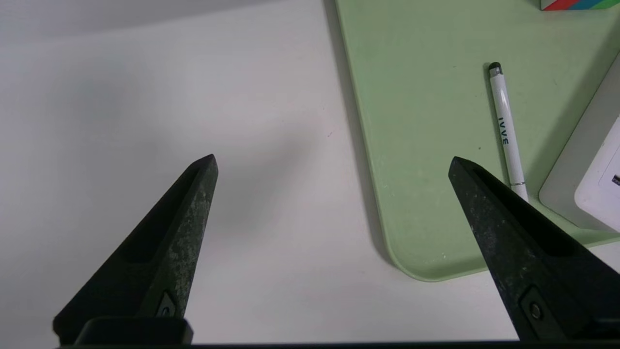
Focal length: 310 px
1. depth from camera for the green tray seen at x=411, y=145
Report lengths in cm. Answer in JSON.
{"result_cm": 23.5}
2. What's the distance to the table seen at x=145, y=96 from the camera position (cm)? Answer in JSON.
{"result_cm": 23.0}
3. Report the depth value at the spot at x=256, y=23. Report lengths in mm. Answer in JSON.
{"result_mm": 236}
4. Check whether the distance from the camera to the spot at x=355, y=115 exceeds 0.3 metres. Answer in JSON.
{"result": false}
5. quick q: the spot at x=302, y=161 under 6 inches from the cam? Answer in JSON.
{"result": false}
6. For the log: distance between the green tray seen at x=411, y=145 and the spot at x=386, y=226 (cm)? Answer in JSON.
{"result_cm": 6.4}
